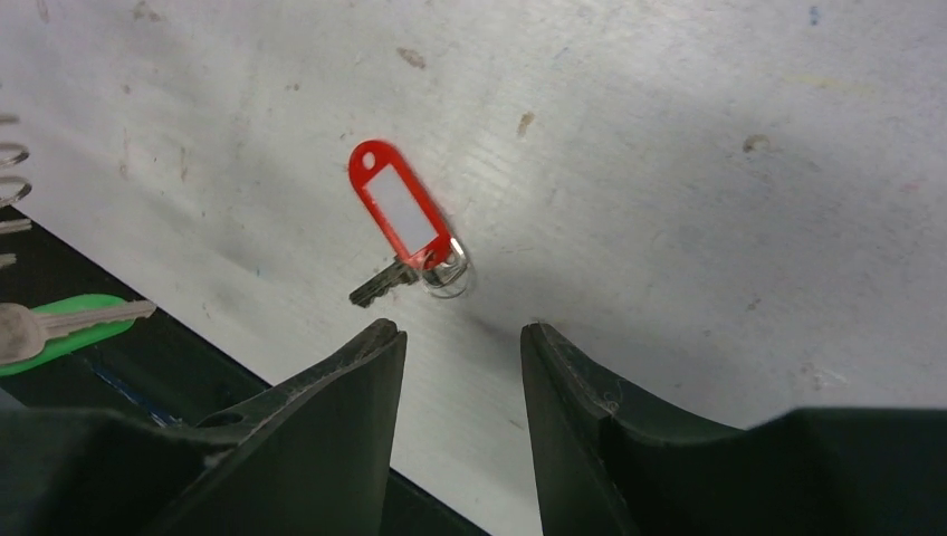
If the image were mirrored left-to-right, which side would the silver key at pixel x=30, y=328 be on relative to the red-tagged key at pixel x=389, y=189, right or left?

Right

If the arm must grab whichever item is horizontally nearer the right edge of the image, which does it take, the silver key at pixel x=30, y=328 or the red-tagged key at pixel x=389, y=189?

The red-tagged key

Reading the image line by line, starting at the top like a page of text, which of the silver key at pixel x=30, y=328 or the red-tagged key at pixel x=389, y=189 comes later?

The silver key

